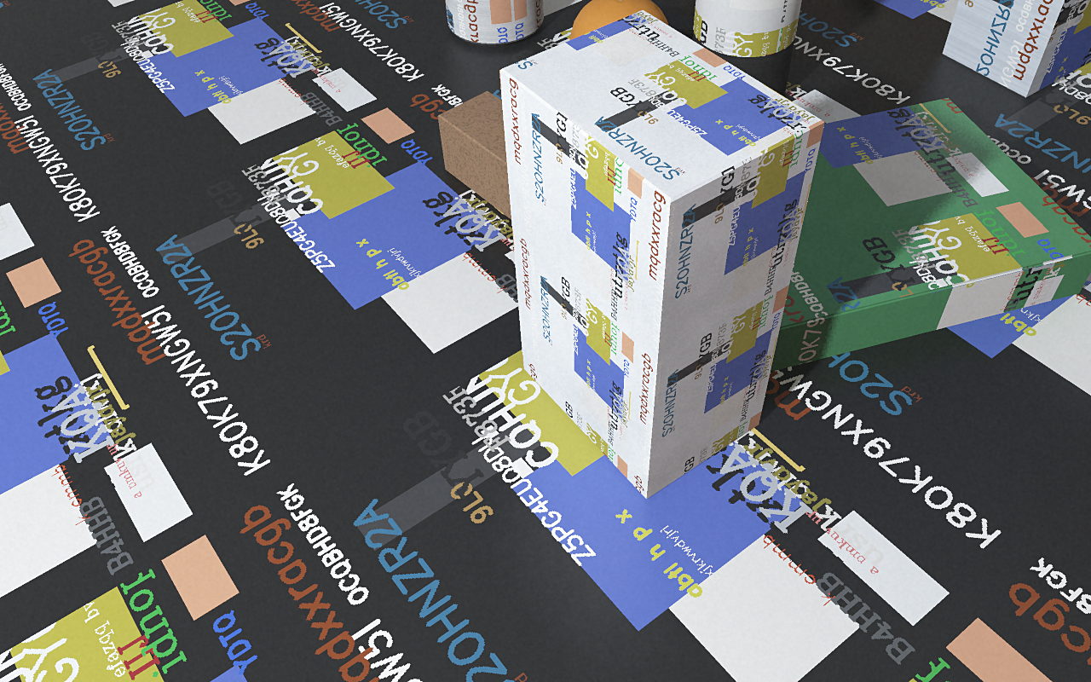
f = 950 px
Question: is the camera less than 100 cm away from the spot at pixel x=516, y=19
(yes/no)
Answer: yes

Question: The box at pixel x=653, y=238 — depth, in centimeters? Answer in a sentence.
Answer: That's 29.4 cm.

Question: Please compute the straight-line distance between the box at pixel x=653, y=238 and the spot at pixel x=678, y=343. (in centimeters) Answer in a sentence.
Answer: That's roughly 5.1 cm.

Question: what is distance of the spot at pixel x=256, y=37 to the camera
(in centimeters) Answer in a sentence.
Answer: Its depth is about 65.6 cm.

